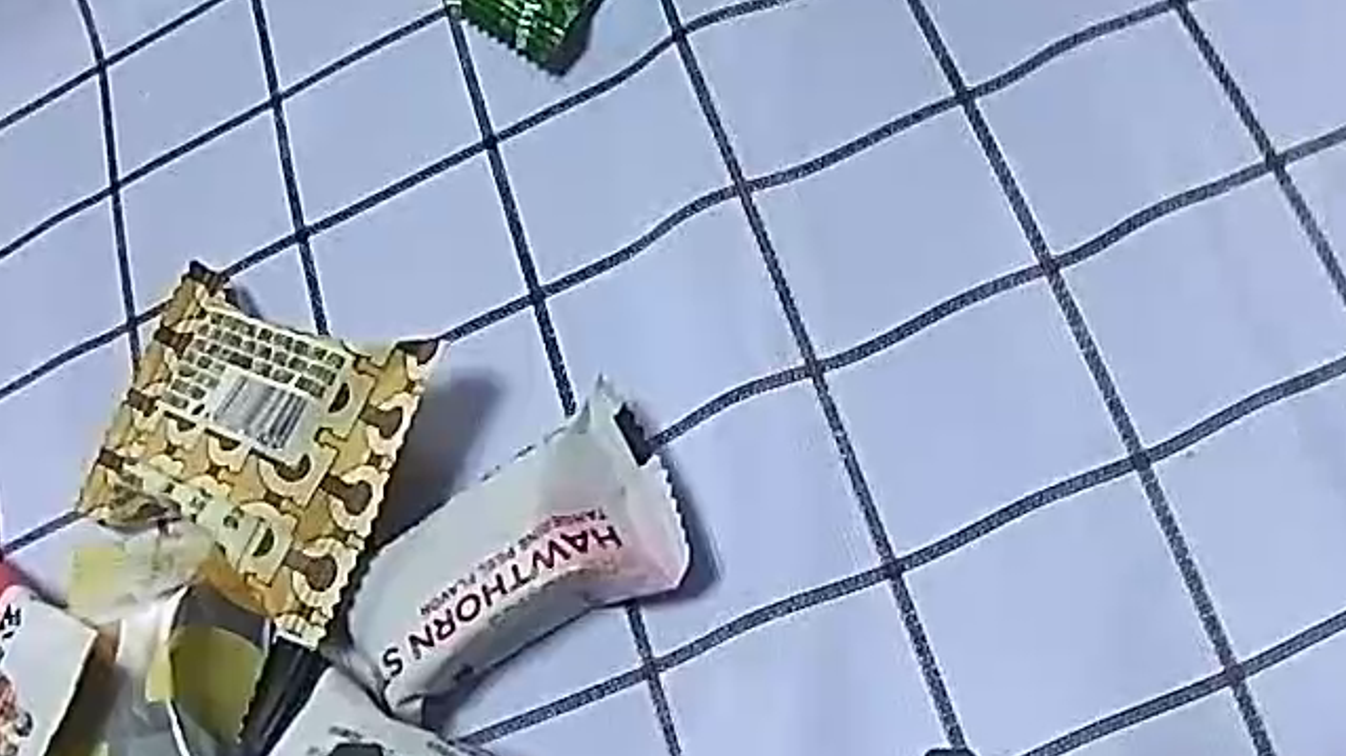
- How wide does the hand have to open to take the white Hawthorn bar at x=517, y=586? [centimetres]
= 2.6
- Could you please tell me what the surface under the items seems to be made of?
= It seems to be made of woven fabric.
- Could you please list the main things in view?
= Several small wrapped packets, a checked cloth
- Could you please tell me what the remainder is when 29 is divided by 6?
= Five
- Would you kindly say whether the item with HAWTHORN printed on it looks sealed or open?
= It looks sealed.
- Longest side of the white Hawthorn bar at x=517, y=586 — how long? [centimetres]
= 5.9
